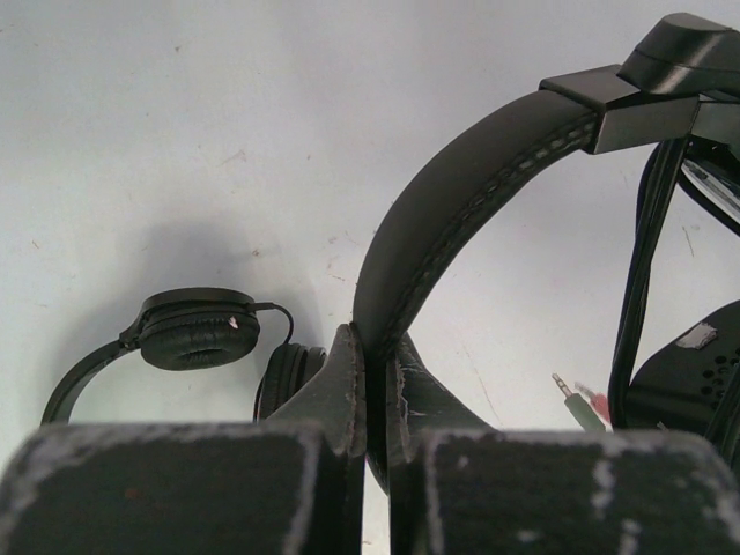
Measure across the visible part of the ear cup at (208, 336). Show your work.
True size ≈ 6.5 cm
Opposite edges: (139, 339), (258, 335)
Apparent size = √((258 - 139)² + (339 - 335)²) = 119 px
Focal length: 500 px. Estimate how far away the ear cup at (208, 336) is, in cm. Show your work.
Depth = focal length · true size / apparent size = 500 · 6.5 / 119 = 27.3 cm
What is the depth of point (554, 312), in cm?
37.5
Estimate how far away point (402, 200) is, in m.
0.115
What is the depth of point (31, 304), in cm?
32.4
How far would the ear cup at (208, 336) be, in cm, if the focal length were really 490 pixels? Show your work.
Depth = focal length · true size / apparent size = 490 · 6.5 / 119 = 26.8 cm
